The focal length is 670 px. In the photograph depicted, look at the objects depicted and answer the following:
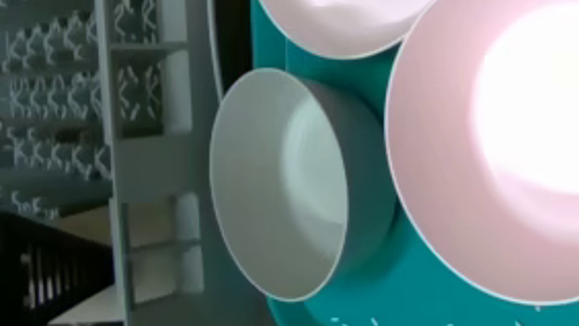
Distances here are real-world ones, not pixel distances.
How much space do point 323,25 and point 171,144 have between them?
0.363 ft

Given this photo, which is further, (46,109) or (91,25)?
(46,109)

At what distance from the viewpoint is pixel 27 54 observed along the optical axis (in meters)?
0.680

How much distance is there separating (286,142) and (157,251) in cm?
9.6

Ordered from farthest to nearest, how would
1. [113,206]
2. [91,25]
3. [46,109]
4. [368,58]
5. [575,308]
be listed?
[46,109] → [91,25] → [113,206] → [368,58] → [575,308]

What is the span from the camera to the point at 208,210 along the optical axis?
1.311 ft

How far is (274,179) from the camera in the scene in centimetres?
39.9

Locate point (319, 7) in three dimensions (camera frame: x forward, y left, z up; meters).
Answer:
(0.358, -0.017, 0.085)

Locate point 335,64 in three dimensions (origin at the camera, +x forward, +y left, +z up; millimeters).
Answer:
(362, -26, 54)

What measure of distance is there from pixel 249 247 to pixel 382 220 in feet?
0.299

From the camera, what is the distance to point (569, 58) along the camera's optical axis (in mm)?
248

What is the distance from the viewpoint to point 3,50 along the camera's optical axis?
75.4 centimetres

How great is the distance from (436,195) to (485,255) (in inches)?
1.25

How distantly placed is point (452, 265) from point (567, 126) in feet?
0.234

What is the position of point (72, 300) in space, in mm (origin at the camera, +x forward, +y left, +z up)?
(378, 116, -74)

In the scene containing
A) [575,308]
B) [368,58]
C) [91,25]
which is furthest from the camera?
[91,25]

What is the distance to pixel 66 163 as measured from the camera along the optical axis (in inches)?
25.73

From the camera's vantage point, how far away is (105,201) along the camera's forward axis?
0.600 metres

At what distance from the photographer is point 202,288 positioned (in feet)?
1.311

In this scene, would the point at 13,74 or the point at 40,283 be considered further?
the point at 13,74

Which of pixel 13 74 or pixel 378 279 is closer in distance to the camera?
pixel 378 279

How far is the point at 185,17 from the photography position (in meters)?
0.386

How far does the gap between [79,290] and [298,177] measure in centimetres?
13.7
